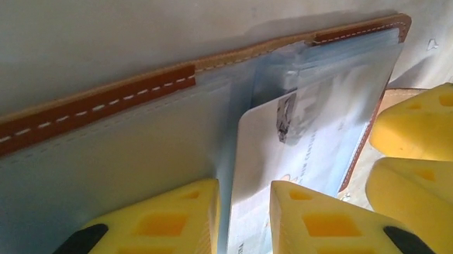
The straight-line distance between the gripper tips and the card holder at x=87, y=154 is 4.8 cm.
